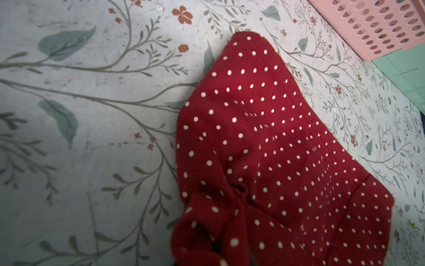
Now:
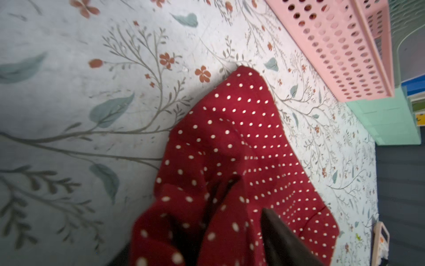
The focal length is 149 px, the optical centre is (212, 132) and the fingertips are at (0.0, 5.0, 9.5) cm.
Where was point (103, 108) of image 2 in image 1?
[55, 40]
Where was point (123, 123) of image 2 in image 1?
[82, 58]
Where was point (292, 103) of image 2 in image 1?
[302, 57]
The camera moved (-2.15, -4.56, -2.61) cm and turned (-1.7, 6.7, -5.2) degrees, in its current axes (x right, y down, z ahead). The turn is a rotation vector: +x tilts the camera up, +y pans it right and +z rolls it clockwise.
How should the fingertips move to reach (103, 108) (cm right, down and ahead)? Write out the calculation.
Same point in image 1: (55, 40)
Lens distortion: small
Corrected for the turn = (55, 40) rotated by (1.7, -6.7, 5.2) degrees = (20, 2)
Shift in y = 2 - 108 = -106 px
Pixels from centre = 2 - 132 = -130 px
Depth = (focal length × move down - pixels from centre × move ahead) / shift = (149 × (-4.56) - (-130) × (-2.61)) / (-106) = (-679.44 - 339.3) / (-106) = -1018.74 / (-106) = 9.6 cm
Right of the camera ≈ -7.0 cm
Down from the camera ≈ -1.4 cm
Offset = (right, down, depth) - fingertips = (-7.0, -1.4, 9.6) - (0.0, 5.0, 9.5) = (-7.0, -6.4, 0.1) cm
Between the fingers? no
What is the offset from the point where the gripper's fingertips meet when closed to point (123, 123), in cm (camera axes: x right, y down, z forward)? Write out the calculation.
Same point in image 1: (82, 58)
Lens distortion: small
Corrected for the turn = (82, 58) rotated by (1.7, -6.7, 5.2) degrees = (54, 29)
Shift in y = 29 - 123 = -94 px
Pixels from centre = 29 - 132 = -103 px
Depth = (focal length × move down - pixels from centre × move ahead) / shift = (149 × (-4.56) - (-103) × (-2.61)) / (-94) = (-679.44 - 268.83) / (-94) = -948.27 / (-94) = 10.1 cm
Right of the camera = (x - centre x) × depth / focal length = (123 - 212) × 10.1 / 149 = -6.0 cm
Down from the camera = (y - centre y) × depth / focal length = (123 - 132) × 10.1 / 149 = -0.6 cm
Offset = (right, down, depth) - fingertips = (-6.0, -0.6, 10.1) - (0.0, 5.0, 9.5) = (-6.0, -5.6, 0.6) cm
Between the fingers? no
